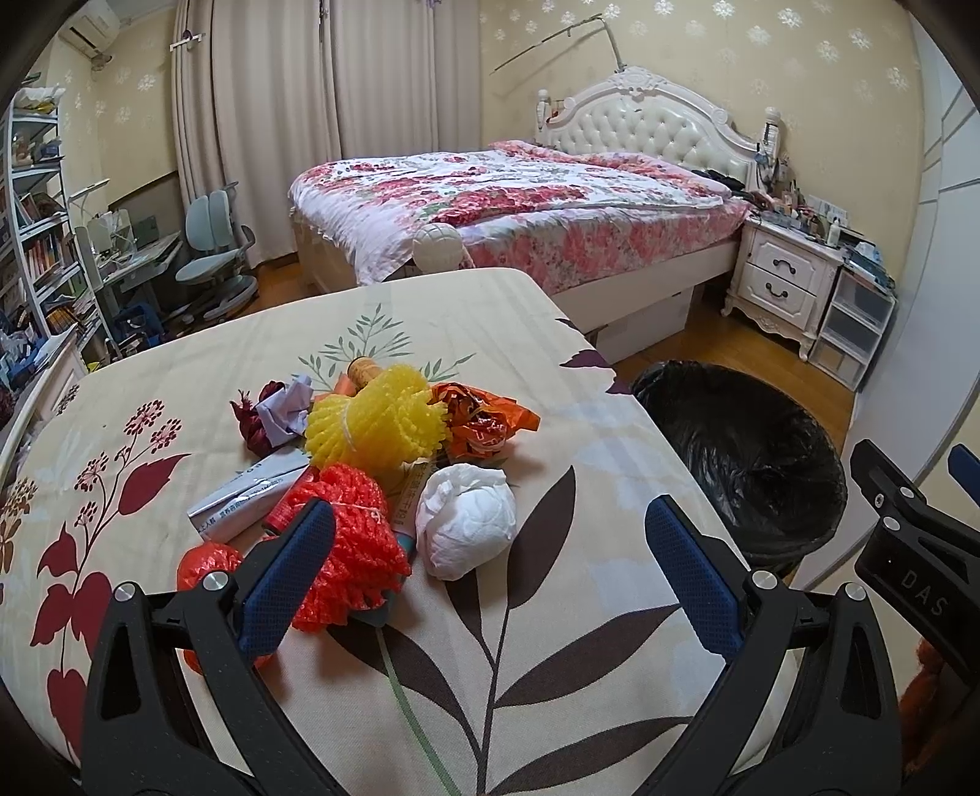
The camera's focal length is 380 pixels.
<question>Set the gripper width for the white crumpled tissue ball: how wide is it? (Unit: centimetres) Roughly is fine. Write numbers in words.</question>
<answer>Five centimetres.</answer>
<question>Of the floral quilt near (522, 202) and the small carton, which has the smaller depth?</question>
<answer>The small carton.</answer>
<question>Of the orange wrapper and the white crumpled tissue ball, which has the smaller depth?</question>
<answer>The white crumpled tissue ball.</answer>
